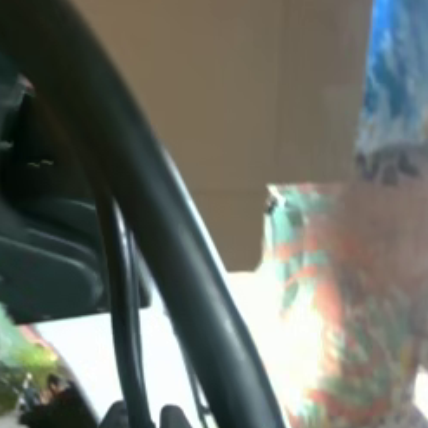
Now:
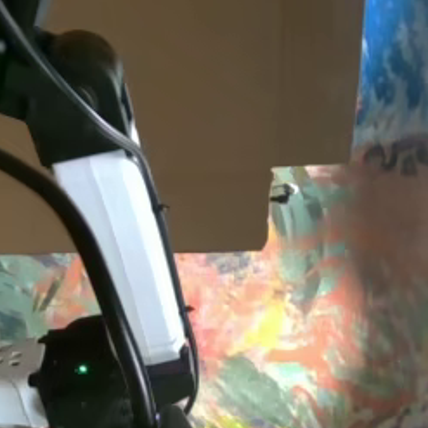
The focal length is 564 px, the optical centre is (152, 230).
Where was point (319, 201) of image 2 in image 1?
[300, 210]
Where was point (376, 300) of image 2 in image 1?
[354, 309]
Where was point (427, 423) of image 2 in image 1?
out of view
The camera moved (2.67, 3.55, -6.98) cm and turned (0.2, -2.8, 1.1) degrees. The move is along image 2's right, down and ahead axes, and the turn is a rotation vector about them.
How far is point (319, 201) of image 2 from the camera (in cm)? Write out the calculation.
Same point in image 1: (300, 210)
Lens distortion: small
With the camera's turn undone = (300, 210) rotated by (-0.2, 2.8, -1.1) degrees = (329, 209)
Parallax in x = 329 - 319 = 10 px
Pixels from centre = 329 - 152 = 177 px
Depth = (focal length * move right - pixels from centre * move ahead) / parallax = (564 * 2.67 - 177 * (-6.98)) / 10 = (1505.88 - (-1235.46)) / 10 = 2741.34 / 10 = 274.1 cm
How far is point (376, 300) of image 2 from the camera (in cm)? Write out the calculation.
Same point in image 1: (354, 309)
Lens distortion: small
With the camera's turn undone = (354, 309) rotated by (-0.2, 2.8, -1.1) degrees = (387, 308)
Parallax in x = 387 - 376 = 11 px
Pixels from centre = 387 - 152 = 235 px
Depth = (focal length * move right - pixels from centre * move ahead) / parallax = (564 * 2.67 - 235 * (-6.98)) / 11 = (1505.88 - (-1640.3)) / 11 = 3146.18 / 11 = 286.0 cm
